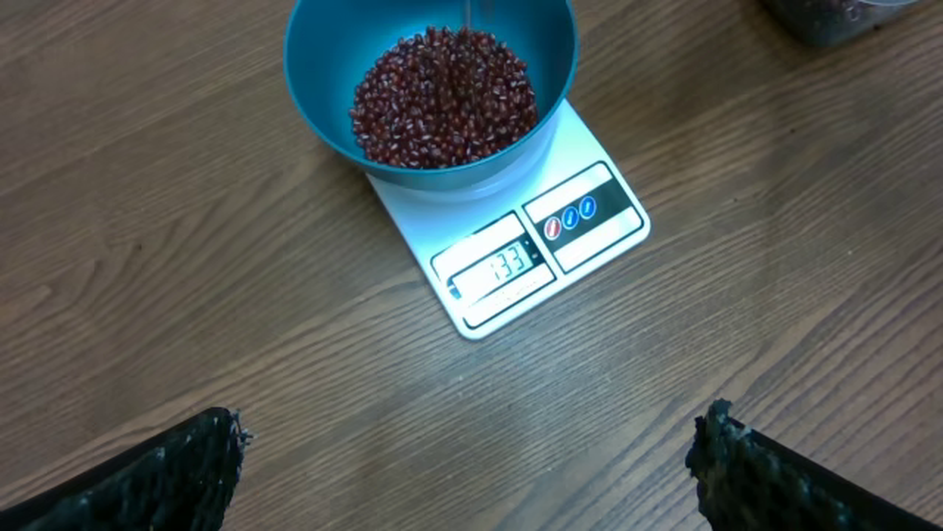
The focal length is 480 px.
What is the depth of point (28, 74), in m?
0.398
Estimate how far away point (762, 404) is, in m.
0.311
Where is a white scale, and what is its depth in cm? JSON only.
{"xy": [509, 236], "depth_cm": 32.5}
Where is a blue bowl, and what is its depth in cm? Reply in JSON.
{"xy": [342, 34], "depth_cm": 30.9}
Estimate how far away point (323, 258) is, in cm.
34.6
